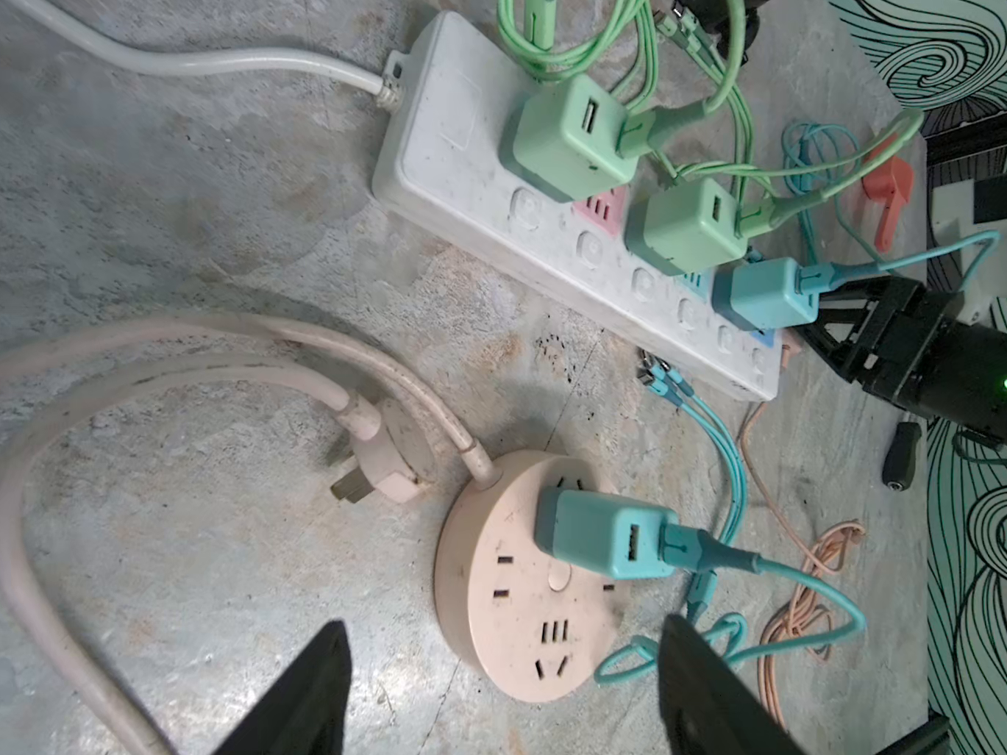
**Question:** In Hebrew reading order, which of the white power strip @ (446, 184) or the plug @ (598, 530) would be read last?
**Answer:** the white power strip

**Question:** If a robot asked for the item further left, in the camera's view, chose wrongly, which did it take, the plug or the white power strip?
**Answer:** the plug

